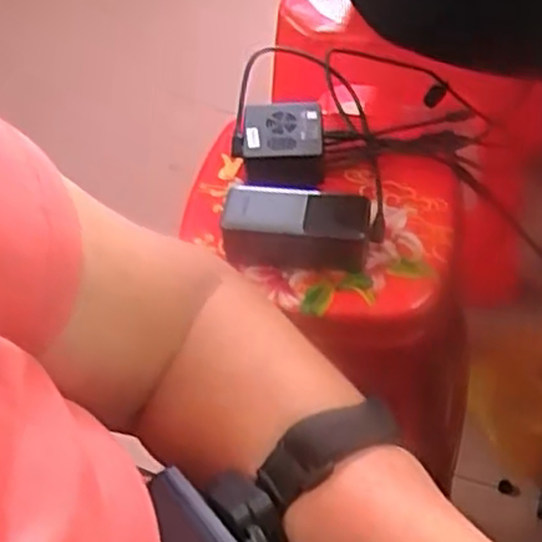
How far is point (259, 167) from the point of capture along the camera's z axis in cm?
77.2

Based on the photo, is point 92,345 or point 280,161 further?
point 280,161

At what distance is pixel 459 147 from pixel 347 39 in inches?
9.33

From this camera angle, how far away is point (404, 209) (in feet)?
2.515

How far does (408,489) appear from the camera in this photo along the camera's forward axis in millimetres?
283

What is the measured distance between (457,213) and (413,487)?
1.672 feet

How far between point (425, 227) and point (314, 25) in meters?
0.332

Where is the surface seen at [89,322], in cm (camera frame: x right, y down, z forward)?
(-7.2, 2.1, 32.4)

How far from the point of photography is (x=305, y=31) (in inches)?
37.33

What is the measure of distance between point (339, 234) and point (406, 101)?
1.059 ft

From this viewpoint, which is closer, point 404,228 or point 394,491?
point 394,491

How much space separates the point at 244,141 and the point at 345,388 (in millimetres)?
465

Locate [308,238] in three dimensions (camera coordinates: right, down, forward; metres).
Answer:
(0.034, -0.029, 0.706)

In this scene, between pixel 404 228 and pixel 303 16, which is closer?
pixel 404 228

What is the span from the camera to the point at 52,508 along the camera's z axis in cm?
23.8

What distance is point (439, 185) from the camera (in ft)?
2.538

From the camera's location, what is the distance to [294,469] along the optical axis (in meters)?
0.298

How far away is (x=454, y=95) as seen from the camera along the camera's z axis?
0.927 meters

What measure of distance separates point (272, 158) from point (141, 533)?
52.3cm

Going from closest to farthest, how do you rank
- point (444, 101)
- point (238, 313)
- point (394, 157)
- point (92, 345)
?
point (92, 345), point (238, 313), point (394, 157), point (444, 101)

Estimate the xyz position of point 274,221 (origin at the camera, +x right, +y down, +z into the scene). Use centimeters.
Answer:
(0.4, -4.5, 71.6)

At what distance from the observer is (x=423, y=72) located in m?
0.922

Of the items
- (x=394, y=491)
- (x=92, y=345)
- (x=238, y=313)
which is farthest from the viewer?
(x=238, y=313)
